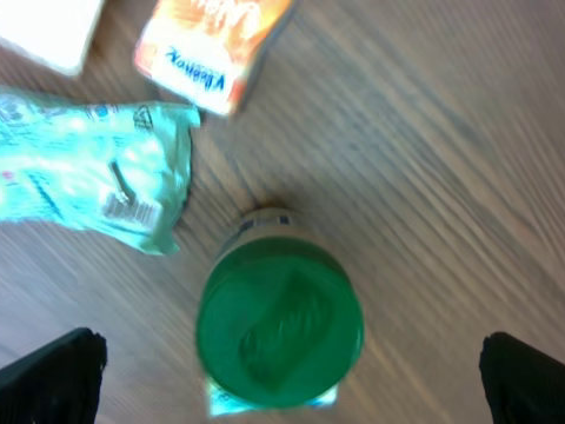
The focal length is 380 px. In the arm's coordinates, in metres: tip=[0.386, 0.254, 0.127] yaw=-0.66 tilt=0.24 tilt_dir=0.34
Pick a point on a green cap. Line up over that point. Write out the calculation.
Green cap: pixel (281, 322)
Where the gripper would land: (283, 277)
Gap right in the image: about -0.002 m
Gap up in the image: about -0.018 m
Image right, in the arm's axes = (cos(yaw), sin(yaw)) = (cos(-0.66), sin(-0.66)) = (0.790, -0.613)
Image up, in the arm's axes = (-sin(yaw), cos(yaw)) = (0.613, 0.790)
Move = gap right * image right + gap up * image up = -0.002 * (0.790, -0.613) + (-0.018) * (0.613, 0.790) = (-0.013, -0.013) m
Goal = tip + move = (0.386, 0.254) + (-0.013, -0.013) = (0.373, 0.241) m
Length of the move = sqrt((-0.013)^2 + (-0.013)^2) = 0.018 m
Already lined up (within 0.02 m)? 0.018 < 0.02, so yes
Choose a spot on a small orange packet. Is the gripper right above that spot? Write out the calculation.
Small orange packet: pixel (205, 39)
Where the gripper would land: (283, 277)
Gap right in the image: about -0.031 m
Gap up in the image: about 0.092 m
Image right, in the arm's axes = (cos(yaw), sin(yaw)) = (cos(-0.66), sin(-0.66)) = (0.790, -0.613)
Image up, in the arm's axes = (-sin(yaw), cos(yaw)) = (0.613, 0.790)
Move = gap right * image right + gap up * image up = -0.031 * (0.790, -0.613) + 0.092 * (0.613, 0.790) = (0.032, 0.092) m
Goal = tip + move = (0.386, 0.254) + (0.032, 0.092) = (0.418, 0.346) m
Length of the move = sqrt(0.032^2 + 0.092^2) = 0.097 m
Lined up (within 0.02 m)? 0.097 >= 0.02, so no
